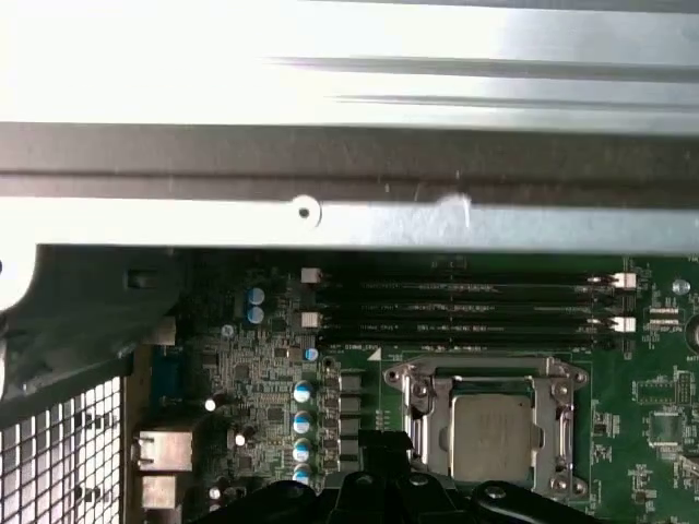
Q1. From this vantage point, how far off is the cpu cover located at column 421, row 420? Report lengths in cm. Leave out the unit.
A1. 21.0

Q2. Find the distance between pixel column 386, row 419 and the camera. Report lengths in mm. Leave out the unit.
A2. 215

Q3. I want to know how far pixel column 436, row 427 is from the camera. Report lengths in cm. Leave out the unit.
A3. 20.9

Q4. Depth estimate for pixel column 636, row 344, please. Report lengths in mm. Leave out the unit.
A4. 218

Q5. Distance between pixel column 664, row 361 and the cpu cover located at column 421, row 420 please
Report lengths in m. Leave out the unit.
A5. 0.129

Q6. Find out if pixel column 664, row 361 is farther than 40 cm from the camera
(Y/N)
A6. N.

